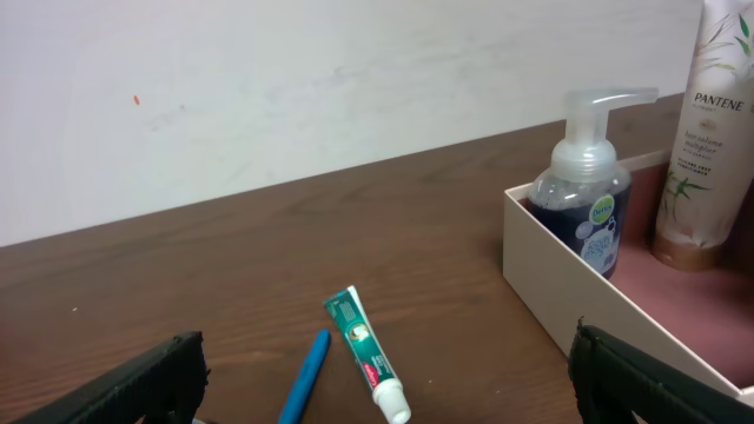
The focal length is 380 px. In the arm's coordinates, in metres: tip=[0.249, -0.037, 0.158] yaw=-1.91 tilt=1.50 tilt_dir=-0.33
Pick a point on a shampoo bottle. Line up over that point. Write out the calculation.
Shampoo bottle: pixel (707, 140)
Going straight down, the gripper lands: below the image
Gap right in the image ≈ 0.234 m
Gap up in the image ≈ 0.197 m
Image right, in the arm's axes = (cos(yaw), sin(yaw)) = (cos(-1.91), sin(-1.91)) = (-0.333, -0.943)
Image up, in the arm's axes = (-sin(yaw), cos(yaw)) = (0.943, -0.333)
Move = gap right × image right + gap up × image up = 0.234 × (-0.333, -0.943) + 0.197 × (0.943, -0.333) = (0.108, -0.286) m
New position = tip + move = (0.249, -0.037) + (0.108, -0.286) = (0.357, -0.323) m
Length of the move = √(0.108² + (-0.286)²) = 0.306 m
Lined up already (within 0.02 m)? 0.306 ≥ 0.02, so no
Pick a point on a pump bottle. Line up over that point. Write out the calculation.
Pump bottle: pixel (584, 206)
Going straight down, the gripper lands: below the image
Gap right in the image ≈ 0.137 m
Gap up in the image ≈ 0.168 m
Image right, in the arm's axes = (cos(yaw), sin(yaw)) = (cos(-1.91), sin(-1.91)) = (-0.333, -0.943)
Image up, in the arm's axes = (-sin(yaw), cos(yaw)) = (0.943, -0.333)
Move = gap right × image right + gap up × image up = 0.137 × (-0.333, -0.943) + 0.168 × (0.943, -0.333) = (0.113, -0.185) m
New position = tip + move = (0.249, -0.037) + (0.113, -0.185) = (0.362, -0.222) m
Length of the move = √(0.113² + (-0.185)²) = 0.217 m
Lined up already (within 0.02 m)? 0.217 ≥ 0.02, so no
